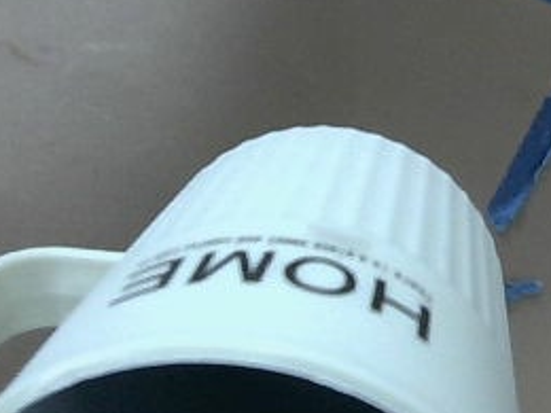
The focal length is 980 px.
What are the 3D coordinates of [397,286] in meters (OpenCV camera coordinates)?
(0.017, 0.012, 0.140)

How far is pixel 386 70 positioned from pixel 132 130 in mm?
67

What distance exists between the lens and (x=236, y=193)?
162 millimetres

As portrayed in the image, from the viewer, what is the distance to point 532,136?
0.244 meters

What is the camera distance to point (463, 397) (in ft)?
0.418

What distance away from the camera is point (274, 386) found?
22.2 centimetres

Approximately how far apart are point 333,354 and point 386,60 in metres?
0.136

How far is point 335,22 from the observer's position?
0.800ft

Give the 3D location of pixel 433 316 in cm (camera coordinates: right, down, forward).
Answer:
(2.2, 1.6, 13.9)

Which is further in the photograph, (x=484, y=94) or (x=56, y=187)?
(x=56, y=187)

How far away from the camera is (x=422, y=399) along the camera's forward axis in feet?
0.396

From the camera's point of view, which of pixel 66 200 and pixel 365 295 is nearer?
pixel 365 295

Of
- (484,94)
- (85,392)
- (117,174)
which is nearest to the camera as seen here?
(85,392)

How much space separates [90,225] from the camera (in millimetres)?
270

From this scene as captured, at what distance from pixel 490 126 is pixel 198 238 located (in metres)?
0.119

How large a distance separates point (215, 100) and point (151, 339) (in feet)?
0.453

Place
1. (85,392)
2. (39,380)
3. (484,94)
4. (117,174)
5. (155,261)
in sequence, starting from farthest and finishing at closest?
(117,174) > (484,94) > (85,392) > (155,261) > (39,380)

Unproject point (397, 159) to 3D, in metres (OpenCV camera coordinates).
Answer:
(0.023, -0.009, 0.183)

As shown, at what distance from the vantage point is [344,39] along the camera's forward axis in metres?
0.245

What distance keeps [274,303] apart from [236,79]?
132mm

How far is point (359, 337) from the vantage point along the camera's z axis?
12.5 cm

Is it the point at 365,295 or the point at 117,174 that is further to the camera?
the point at 117,174
